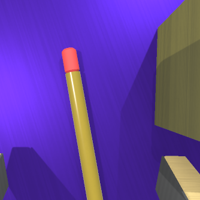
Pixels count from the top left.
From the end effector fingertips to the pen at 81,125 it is 1.9 centimetres.
